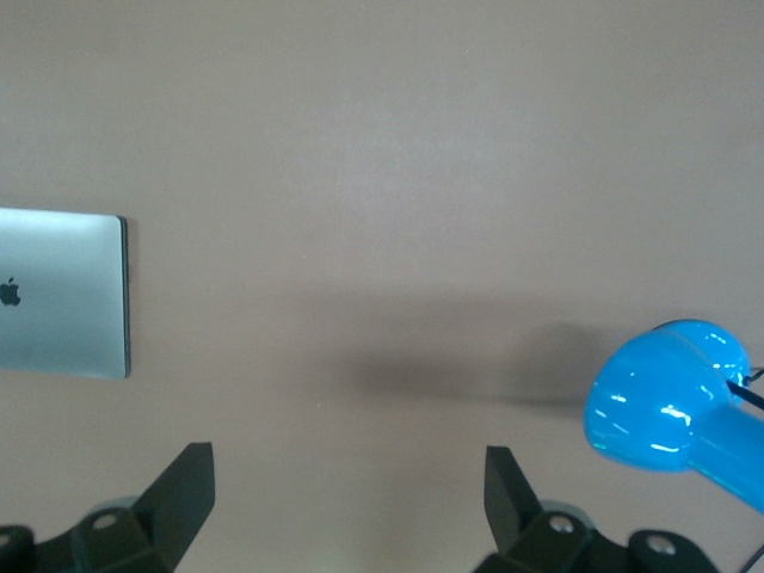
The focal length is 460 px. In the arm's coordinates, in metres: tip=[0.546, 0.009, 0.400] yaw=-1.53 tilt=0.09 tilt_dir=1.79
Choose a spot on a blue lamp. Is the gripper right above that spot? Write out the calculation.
Blue lamp: at (670, 412)
Going straight down, the gripper lands at: (401, 293)
Error right in the image ≈ 0.197 m
Error up in the image ≈ -0.049 m
Image right, in the arm's axes = (cos(yaw), sin(yaw)) = (cos(-1.53), sin(-1.53)) = (0.041, -0.999)
Image up, in the arm's axes = (-sin(yaw), cos(yaw)) = (0.999, 0.041)
Move = error right × image right + error up × image up = 0.197 × (0.041, -0.999) + (-0.049) × (0.999, 0.041) = (-0.041, -0.199) m
Target = tip + move = (0.546, 0.009) + (-0.041, -0.199) = (0.505, -0.190) m
Length of the move = √((-0.041)² + (-0.199)²) = 0.203 m
Lined up (within 0.02 m)? 0.203 ≥ 0.02, so no
